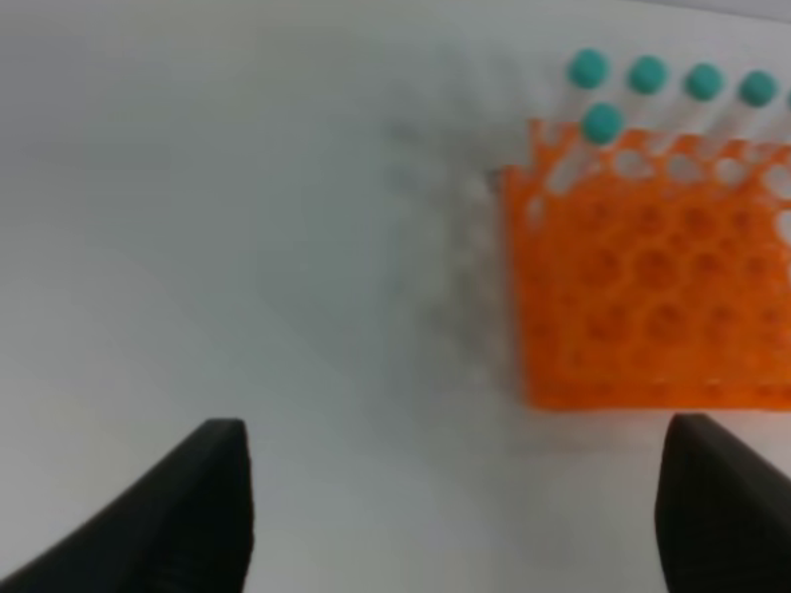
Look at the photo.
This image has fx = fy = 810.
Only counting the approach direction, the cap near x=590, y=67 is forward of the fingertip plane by 36 cm.
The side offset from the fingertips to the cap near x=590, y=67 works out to 8 cm right.
